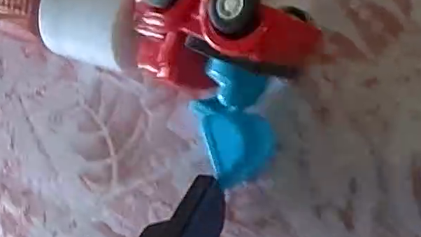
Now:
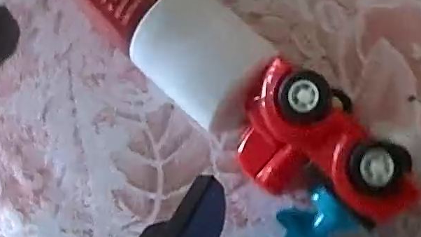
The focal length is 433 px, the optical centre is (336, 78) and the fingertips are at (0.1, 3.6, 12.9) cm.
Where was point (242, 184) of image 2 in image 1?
[172, 111]
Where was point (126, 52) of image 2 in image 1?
[47, 49]
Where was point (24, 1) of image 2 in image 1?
out of view
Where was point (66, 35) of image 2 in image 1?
[9, 73]
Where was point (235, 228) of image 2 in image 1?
[181, 154]
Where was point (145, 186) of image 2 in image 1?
[100, 155]
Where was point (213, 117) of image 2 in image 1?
[113, 48]
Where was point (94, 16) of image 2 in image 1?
[19, 38]
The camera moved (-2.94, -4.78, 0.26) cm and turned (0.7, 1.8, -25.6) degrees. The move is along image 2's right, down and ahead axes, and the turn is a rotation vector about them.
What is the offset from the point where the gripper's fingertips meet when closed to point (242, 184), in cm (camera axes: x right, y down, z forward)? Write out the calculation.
Match in image 1: (172, 111)
Lens distortion: noticeable, but triangulation still works here
Corrected for the turn = (172, 111) rotated by (-0.7, -1.8, 25.6) degrees = (157, 39)
Disparity in y = 39 − 184 = -145 px
Pixels from centre = 39 − 78 = -39 px
Depth = (focal length × move down − pixels from centre × move ahead) ÷ disparity = (433 × (-4.78) − (-39) × 0.26) ÷ (-145) = (-2069.74 − (-10.14)) ÷ (-145) = -2059.6 ÷ (-145) = 14.2 cm
Right of the camera ≈ -3.2 cm
Down from the camera ≈ 3.6 cm
Offset = (right, down, depth) − fingertips = (-3.2, 3.6, 14.2) − (0.1, 3.6, 12.9) = (-3.3, 0.0, 1.3) cm
Is that point where the fingertips would close? maybe
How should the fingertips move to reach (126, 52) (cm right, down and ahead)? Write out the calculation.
Match in image 1: (47, 49)
Lens distortion: too large to triangulate
Depth ≈ 12.3 cm
Right of the camera ≈ -6.5 cm
Down from the camera ≈ -0.8 cm
Offset = (right, down, depth) − fingertips = (-6.5, -0.8, 12.3) − (0.1, 3.6, 12.9) = (-6.6, -4.4, -0.6) cm
Is that point where the fingertips would close? no
